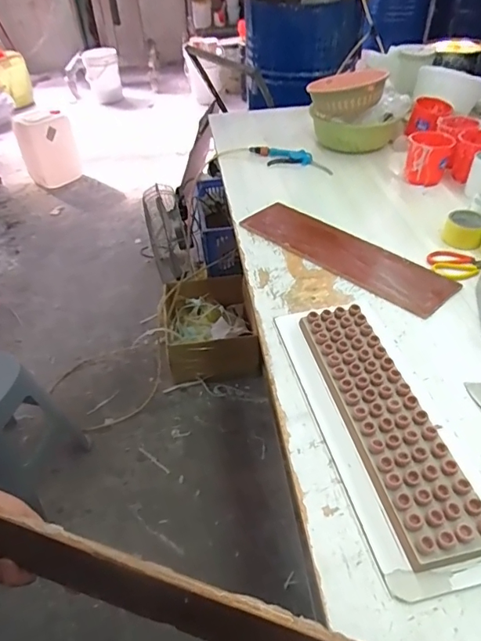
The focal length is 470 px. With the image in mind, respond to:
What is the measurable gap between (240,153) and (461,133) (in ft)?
2.15

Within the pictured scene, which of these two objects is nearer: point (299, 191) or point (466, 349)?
point (466, 349)

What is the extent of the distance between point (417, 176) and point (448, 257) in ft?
1.22

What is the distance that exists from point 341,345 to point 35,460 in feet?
4.02

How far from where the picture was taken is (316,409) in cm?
77.2

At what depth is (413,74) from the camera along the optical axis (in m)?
1.73

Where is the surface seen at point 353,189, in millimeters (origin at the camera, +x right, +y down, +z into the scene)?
(333, -382, 1411)

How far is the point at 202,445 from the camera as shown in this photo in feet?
5.48

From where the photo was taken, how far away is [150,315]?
2089mm

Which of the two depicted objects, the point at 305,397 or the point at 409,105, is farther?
the point at 409,105

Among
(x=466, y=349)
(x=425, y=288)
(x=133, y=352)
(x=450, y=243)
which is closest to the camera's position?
(x=466, y=349)

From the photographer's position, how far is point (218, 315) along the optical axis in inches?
75.90

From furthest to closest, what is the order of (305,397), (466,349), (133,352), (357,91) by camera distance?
(133,352) → (357,91) → (466,349) → (305,397)

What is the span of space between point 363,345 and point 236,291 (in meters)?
1.28

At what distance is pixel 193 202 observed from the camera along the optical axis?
2.13m

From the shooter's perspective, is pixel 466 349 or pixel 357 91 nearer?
pixel 466 349

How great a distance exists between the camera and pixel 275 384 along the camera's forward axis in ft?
2.66

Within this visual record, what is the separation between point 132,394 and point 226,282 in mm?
626

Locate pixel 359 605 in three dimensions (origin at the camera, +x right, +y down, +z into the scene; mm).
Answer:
(145, 347, 549)

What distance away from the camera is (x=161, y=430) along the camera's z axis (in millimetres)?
1730

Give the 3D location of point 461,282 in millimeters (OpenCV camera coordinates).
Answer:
(472, -79, 1017)

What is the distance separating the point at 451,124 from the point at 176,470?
138.7 cm

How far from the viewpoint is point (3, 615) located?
47.72 inches
